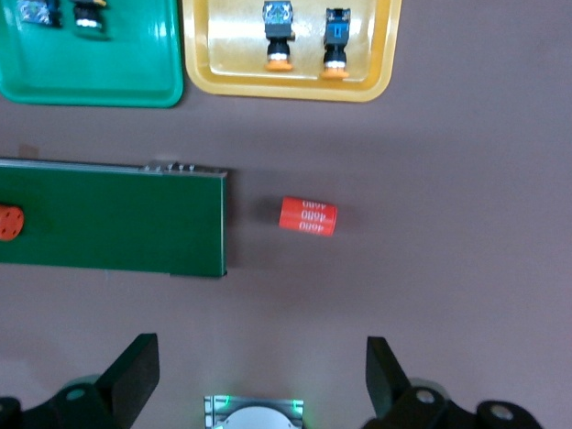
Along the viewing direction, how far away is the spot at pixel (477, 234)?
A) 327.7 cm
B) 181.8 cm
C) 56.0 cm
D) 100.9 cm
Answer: C
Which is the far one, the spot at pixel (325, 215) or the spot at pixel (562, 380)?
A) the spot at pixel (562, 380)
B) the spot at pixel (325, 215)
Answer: A
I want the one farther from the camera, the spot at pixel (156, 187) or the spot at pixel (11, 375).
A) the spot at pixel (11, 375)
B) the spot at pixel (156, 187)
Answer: A
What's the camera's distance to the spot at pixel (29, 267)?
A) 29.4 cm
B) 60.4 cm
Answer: B
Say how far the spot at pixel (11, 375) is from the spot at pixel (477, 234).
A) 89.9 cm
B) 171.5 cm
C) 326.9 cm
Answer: A
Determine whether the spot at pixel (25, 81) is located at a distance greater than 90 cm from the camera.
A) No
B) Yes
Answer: A
